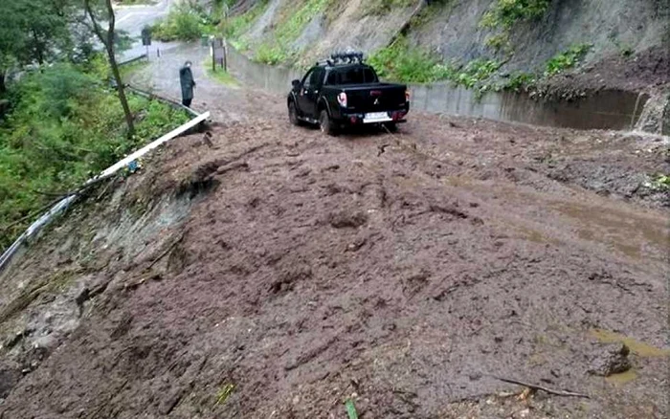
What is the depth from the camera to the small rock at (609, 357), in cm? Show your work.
Edges: (588, 364), (631, 364)
Physical span across the view ≈ 32.6 cm
Span in pixels = 631 − 588 = 43 px
Focal length ≈ 580 px
Distance from the camera = focal length × physical span ÷ span in pixels = 580 × 32.6 ÷ 43 = 439.7 cm
